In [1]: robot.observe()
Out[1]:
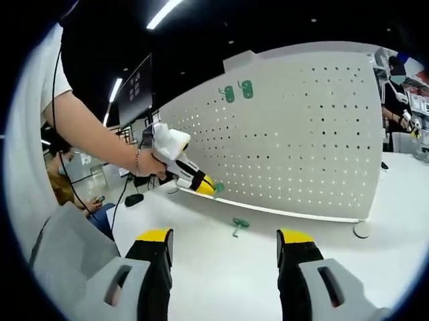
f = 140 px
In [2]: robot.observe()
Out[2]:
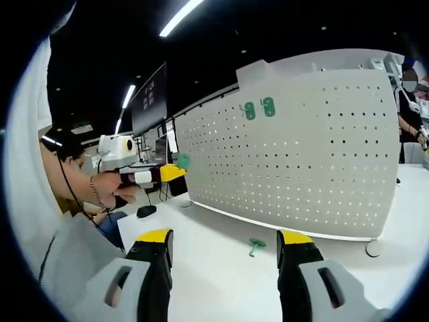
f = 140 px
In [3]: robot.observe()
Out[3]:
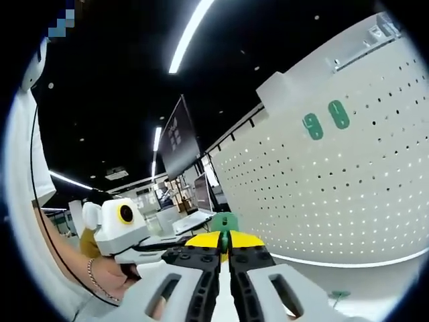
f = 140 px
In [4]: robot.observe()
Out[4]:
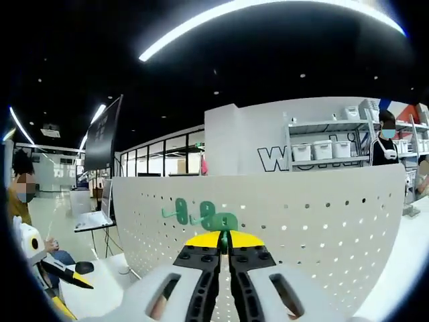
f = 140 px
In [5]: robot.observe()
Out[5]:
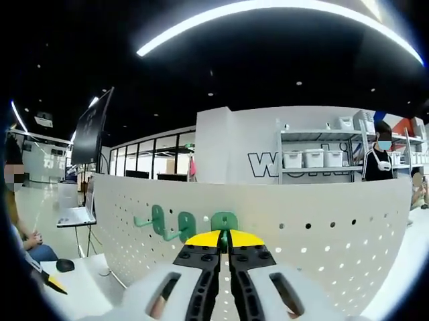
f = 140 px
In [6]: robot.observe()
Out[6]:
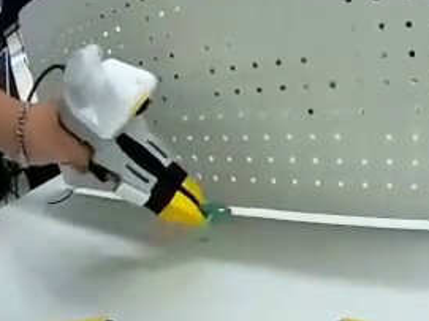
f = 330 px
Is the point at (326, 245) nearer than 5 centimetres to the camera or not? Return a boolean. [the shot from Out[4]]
false
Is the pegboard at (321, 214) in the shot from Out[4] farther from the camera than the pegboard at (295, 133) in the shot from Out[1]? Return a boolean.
false
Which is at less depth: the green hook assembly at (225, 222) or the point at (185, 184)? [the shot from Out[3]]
the green hook assembly at (225, 222)
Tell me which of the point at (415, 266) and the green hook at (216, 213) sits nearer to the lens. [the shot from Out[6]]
the point at (415, 266)
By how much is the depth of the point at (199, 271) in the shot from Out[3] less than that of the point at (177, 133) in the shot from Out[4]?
419.4 centimetres
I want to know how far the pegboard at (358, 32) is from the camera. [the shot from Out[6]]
26.4 centimetres
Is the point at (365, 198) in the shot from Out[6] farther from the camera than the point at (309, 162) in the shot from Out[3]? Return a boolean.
true
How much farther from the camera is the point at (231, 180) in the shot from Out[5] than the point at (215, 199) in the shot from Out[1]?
225.4 centimetres
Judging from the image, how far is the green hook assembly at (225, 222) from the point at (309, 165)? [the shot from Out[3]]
18.7 centimetres
